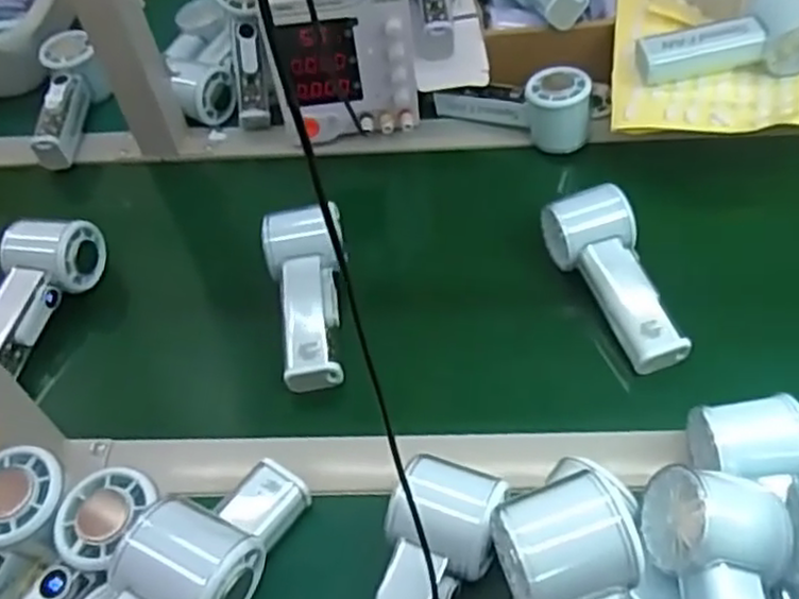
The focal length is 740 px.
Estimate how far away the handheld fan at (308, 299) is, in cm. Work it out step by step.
Opposite edges: (292, 210), (322, 389)
Real span ≈ 13.7 cm
Span in pixels = √((322 − 292)² + (389 − 210)²) = 181 px
Distance = focal length × real span ÷ span in pixels = 740 × 13.7 ÷ 181 = 56.0 cm
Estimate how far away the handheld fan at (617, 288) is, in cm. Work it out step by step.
Opposite edges: (574, 193), (651, 371)
Real span ≈ 14.4 cm
Span in pixels = √((651 − 574)² + (371 − 193)²) = 194 px
Distance = focal length × real span ÷ span in pixels = 740 × 14.4 ÷ 194 = 54.9 cm
